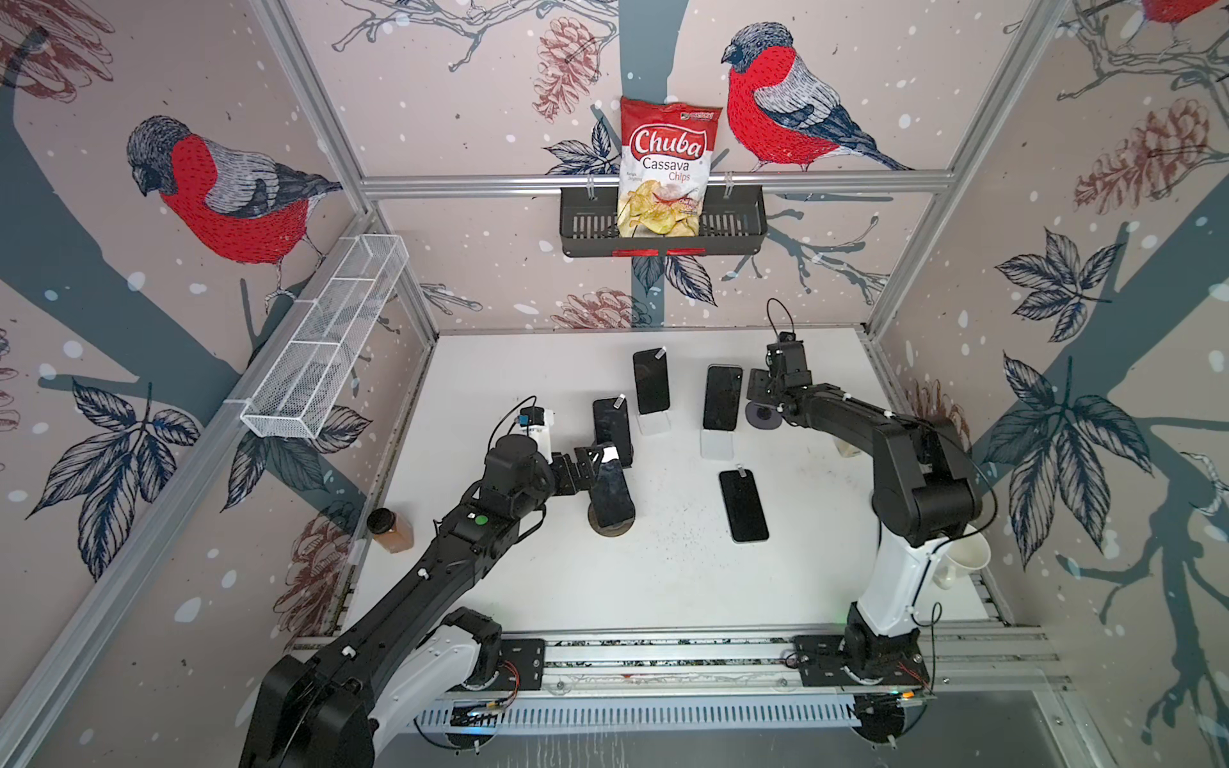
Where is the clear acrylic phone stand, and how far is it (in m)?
(715, 444), 1.008 m
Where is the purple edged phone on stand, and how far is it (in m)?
(612, 424), 0.933 m
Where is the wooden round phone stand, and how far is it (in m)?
(612, 530), 0.865 m
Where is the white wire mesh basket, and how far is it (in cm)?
(358, 288), 89.0 cm
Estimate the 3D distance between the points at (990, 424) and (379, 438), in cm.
125.5
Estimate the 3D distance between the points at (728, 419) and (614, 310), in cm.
44.2
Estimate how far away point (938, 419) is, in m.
0.555
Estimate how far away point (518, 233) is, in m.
1.071
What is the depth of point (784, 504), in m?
0.922
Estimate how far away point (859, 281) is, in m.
1.172
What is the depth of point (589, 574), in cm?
84.3
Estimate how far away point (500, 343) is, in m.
1.248
